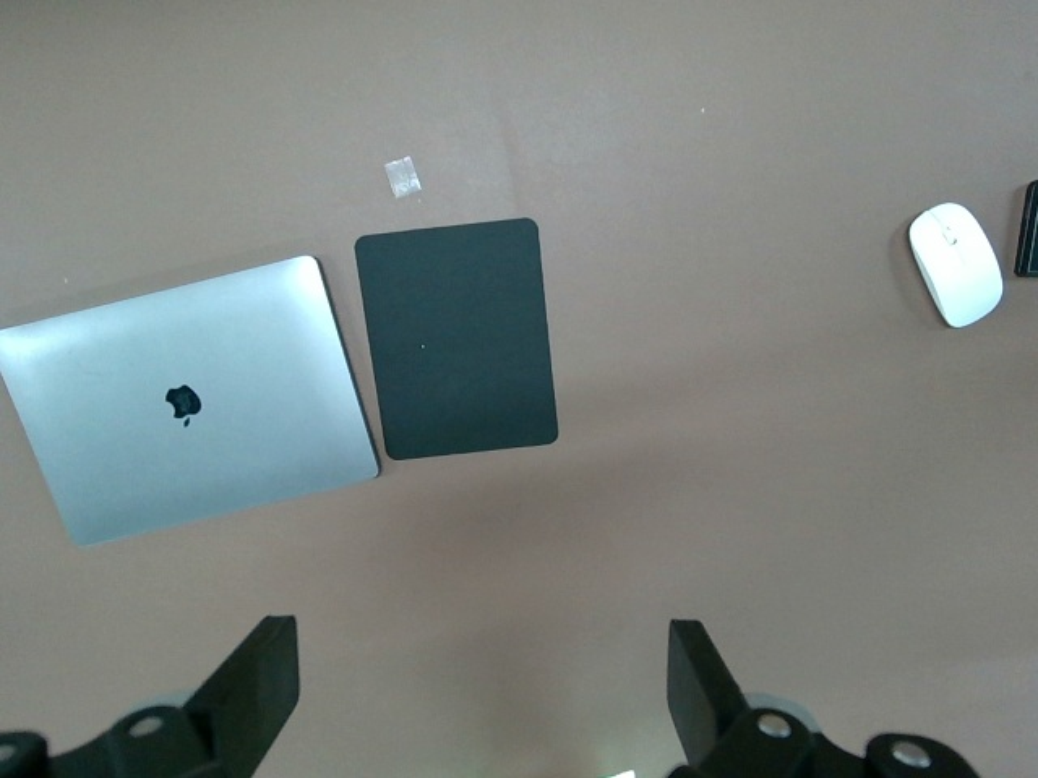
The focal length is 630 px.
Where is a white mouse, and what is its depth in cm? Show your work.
Location: (952, 250)
Edge pixels: (931, 210), (983, 314)
Span in pixels = √((983 - 931)² + (314 - 210)²) = 116 px
Actual span ≈ 10.6 cm
Depth = focal length × actual span / span in pixels = 630 × 10.6 / 116 = 57.6 cm
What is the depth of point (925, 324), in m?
0.58
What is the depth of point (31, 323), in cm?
55.3
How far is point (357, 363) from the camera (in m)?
0.57
